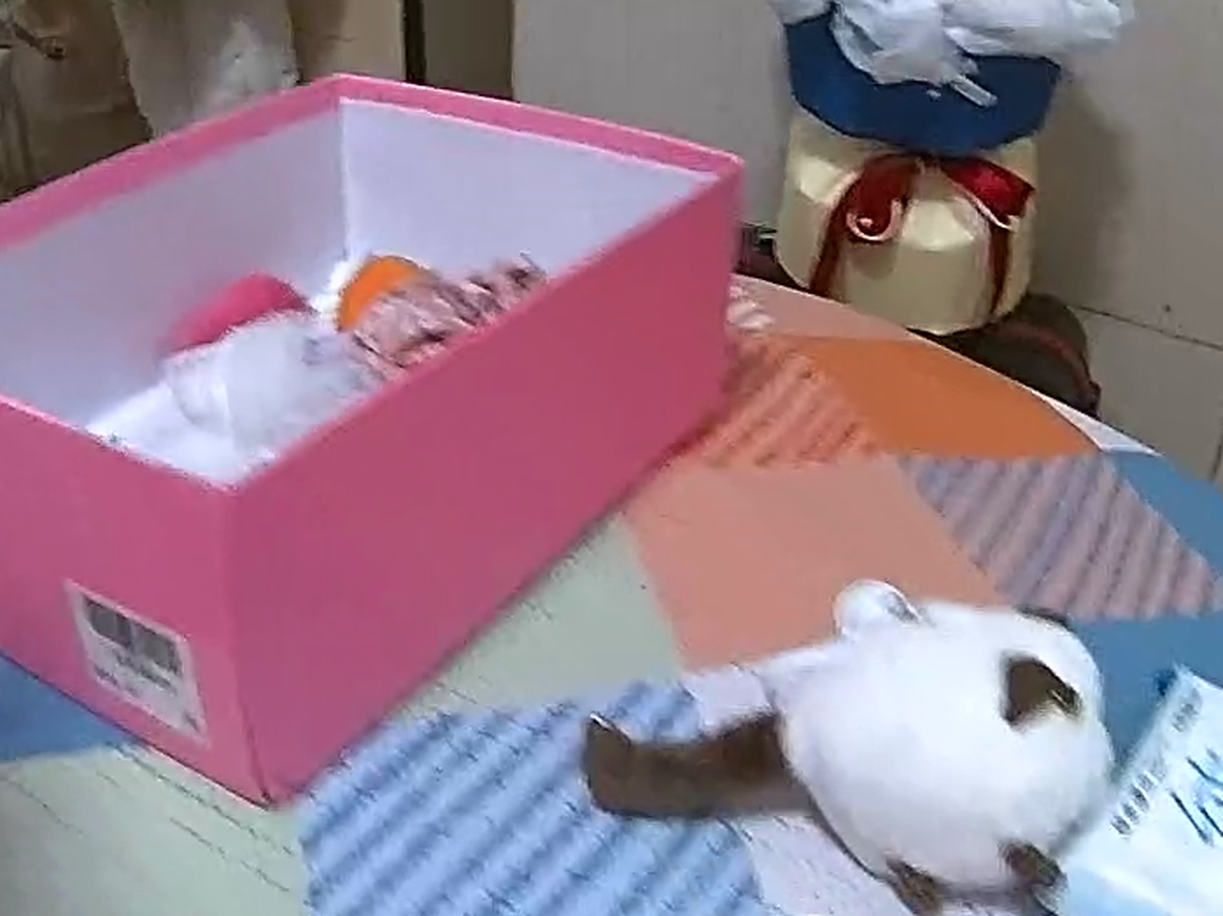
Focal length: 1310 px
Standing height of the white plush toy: 2.7 inches
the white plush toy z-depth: 12.0 inches
